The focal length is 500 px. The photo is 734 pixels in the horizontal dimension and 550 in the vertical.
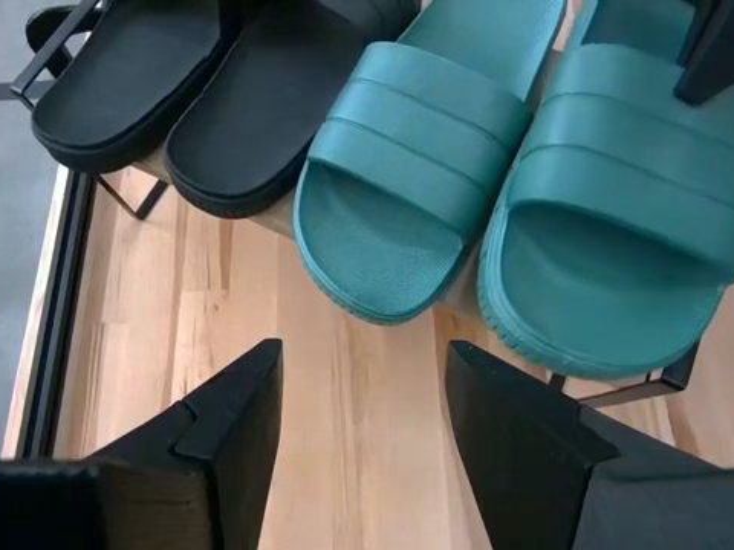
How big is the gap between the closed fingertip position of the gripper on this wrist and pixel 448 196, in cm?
14.2

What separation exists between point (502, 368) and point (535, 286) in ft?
0.488

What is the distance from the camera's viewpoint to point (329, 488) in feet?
1.254

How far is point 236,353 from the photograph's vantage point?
0.417 metres

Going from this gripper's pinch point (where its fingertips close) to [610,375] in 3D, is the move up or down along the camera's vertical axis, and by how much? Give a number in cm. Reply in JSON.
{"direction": "down", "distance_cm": 2.4}

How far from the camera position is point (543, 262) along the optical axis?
23.3 centimetres

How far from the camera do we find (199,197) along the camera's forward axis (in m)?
0.270

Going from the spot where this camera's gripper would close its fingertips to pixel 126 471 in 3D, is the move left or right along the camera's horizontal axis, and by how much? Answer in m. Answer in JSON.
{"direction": "left", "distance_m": 0.019}

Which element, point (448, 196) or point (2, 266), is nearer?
point (448, 196)

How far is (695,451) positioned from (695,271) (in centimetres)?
23.6

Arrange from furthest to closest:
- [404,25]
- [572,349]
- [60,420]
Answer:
1. [60,420]
2. [404,25]
3. [572,349]

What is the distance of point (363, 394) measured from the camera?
0.406 meters

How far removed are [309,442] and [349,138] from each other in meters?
0.251

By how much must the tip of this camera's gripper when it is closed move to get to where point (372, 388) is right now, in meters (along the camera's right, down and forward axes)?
(0.002, 0.073, 0.298)

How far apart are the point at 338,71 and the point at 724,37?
0.183m

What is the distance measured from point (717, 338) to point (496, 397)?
43.5 cm

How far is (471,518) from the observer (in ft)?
1.232

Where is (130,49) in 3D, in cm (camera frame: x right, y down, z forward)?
(-15.3, -14.6, 30.8)

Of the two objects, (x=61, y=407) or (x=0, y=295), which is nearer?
(x=61, y=407)

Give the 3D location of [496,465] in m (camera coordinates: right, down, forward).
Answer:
(0.021, 0.032, 0.084)

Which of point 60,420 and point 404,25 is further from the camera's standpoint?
point 60,420

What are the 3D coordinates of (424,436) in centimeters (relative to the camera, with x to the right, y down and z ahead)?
(4.5, 12.8, 39.6)

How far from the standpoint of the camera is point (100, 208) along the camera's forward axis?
46.5 cm

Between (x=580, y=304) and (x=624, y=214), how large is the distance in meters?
0.043

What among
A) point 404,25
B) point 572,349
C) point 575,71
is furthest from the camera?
point 404,25

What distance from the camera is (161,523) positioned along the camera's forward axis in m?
0.042

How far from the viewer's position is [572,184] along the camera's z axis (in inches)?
8.93
